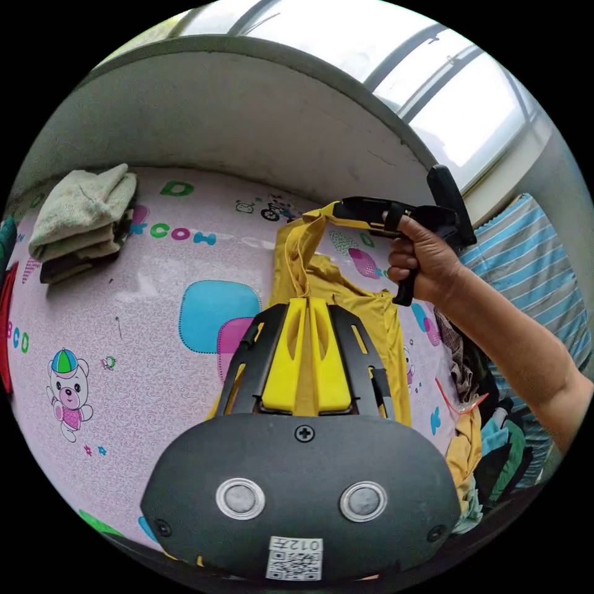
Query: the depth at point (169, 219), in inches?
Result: approximately 13.6 in
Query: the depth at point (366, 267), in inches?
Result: approximately 24.7 in
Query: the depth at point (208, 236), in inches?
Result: approximately 14.9 in
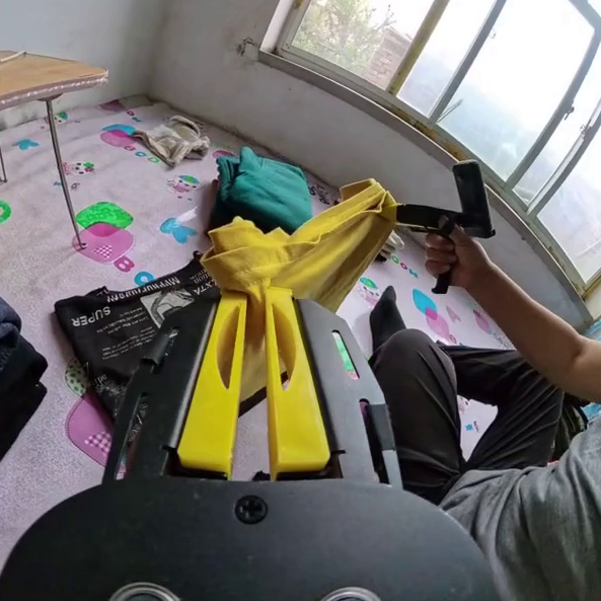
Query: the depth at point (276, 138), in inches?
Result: approximately 58.5 in
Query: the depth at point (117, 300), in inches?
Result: approximately 20.3 in
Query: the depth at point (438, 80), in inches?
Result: approximately 50.3 in
